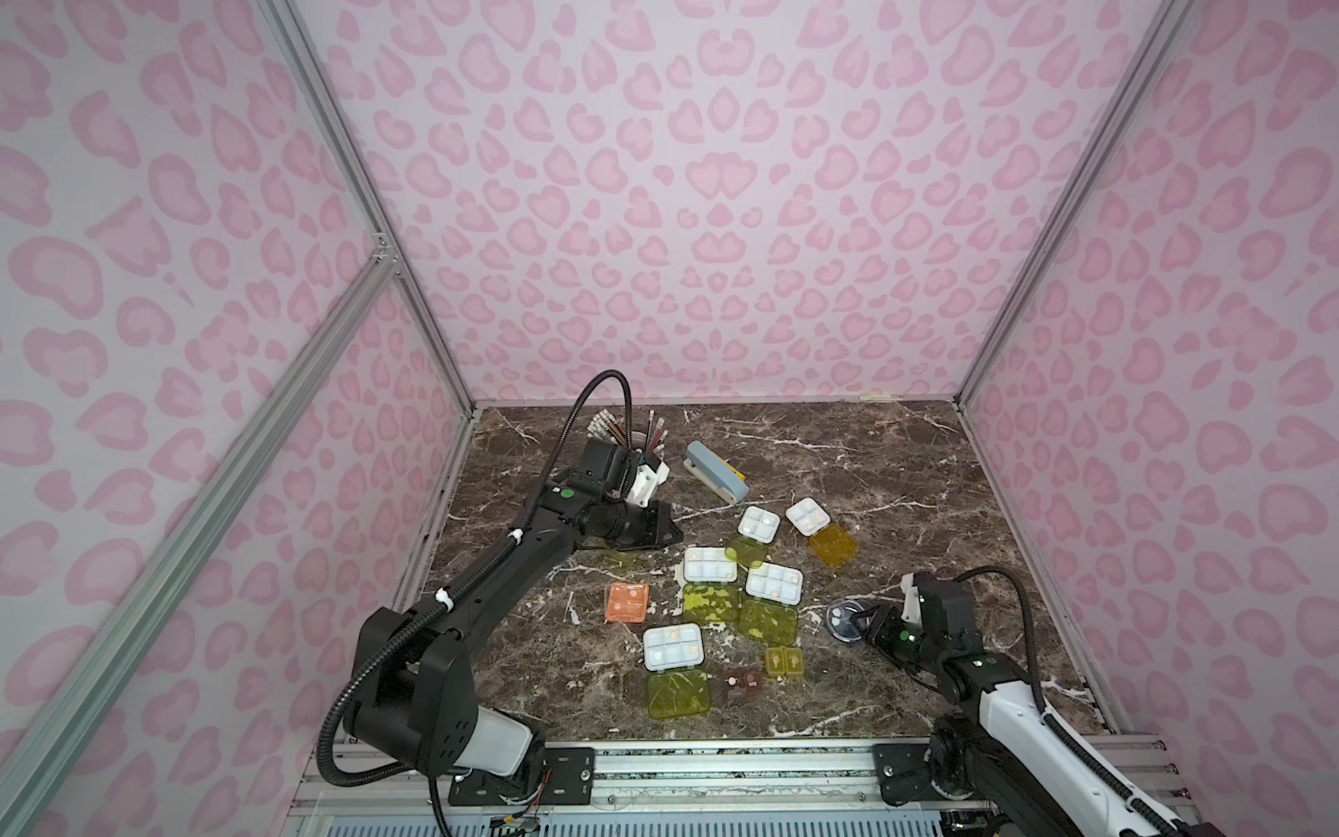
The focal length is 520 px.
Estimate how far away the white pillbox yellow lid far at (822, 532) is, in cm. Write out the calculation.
True span: about 15.3 cm
Edge pixels: (793, 503), (851, 561)
Apparent span = sqrt((851 - 793)^2 + (561 - 503)^2) = 82 px
Depth = focal length * true span / apparent span = 520 * 15.3 / 82 = 97.0 cm
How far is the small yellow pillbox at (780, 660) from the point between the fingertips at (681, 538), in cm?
25.5
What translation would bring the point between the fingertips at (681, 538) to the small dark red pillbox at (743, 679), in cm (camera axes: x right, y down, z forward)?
9.9, 23.1, 1.8
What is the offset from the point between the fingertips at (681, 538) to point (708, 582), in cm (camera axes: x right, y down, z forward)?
4.7, 9.9, 11.2
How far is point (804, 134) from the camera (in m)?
0.845
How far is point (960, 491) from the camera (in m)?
1.072
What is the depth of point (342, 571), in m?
0.858
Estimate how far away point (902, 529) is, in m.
1.018
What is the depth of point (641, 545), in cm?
73.2
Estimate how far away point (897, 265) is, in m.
1.017
